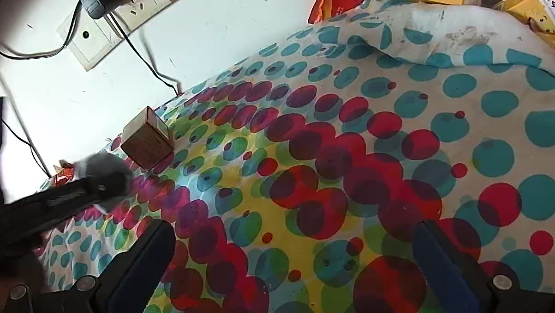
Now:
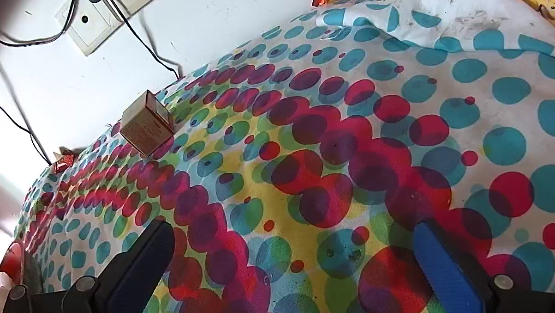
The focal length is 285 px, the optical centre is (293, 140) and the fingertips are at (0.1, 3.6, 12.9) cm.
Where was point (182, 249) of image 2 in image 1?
[183, 261]
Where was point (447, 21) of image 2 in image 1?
[438, 38]
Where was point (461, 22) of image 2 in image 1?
[451, 38]
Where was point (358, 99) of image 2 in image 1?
[352, 116]
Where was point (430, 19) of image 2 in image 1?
[422, 36]
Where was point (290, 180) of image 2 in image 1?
[288, 195]
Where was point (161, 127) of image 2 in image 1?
[161, 143]
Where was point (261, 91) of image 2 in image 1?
[258, 108]
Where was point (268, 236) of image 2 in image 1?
[267, 248]
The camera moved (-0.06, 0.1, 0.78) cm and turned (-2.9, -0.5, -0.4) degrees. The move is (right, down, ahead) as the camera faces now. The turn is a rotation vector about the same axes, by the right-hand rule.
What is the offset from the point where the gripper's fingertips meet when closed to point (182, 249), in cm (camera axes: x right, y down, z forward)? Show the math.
Match in image 1: (183, 261)
Lens distortion: too large to triangulate
Estimated depth ≈ 17.3 cm
Right of the camera ≈ -7.5 cm
Down from the camera ≈ 7.4 cm
From the fingertips = (right, down, depth) − fingertips = (-7.5, 7.4, 17.3) − (0.1, 3.6, 12.9) = (-7.6, 3.8, 4.4) cm
Between the fingers? no
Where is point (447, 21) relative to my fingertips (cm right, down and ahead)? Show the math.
Match in image 1: (438, 38)
Lens distortion: too large to triangulate
Estimated depth ≈ 17.6 cm
Right of the camera ≈ 11.4 cm
Down from the camera ≈ -8.8 cm
From the fingertips = (right, down, depth) − fingertips = (11.4, -8.8, 17.6) − (0.1, 3.6, 12.9) = (11.3, -12.4, 4.7) cm
Between the fingers? no
